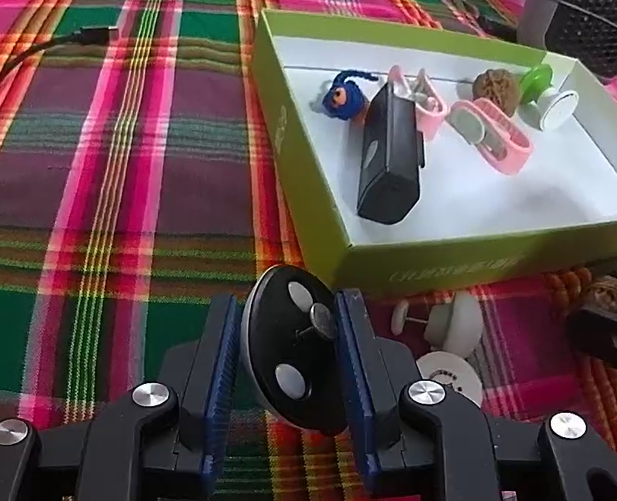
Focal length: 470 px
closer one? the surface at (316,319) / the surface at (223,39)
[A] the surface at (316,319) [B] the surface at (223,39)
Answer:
A
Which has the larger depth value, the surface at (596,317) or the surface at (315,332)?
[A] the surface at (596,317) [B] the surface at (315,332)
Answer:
A
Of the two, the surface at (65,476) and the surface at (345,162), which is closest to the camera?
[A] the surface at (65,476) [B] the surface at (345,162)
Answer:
A
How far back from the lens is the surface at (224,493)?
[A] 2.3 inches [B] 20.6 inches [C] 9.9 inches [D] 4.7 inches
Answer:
D
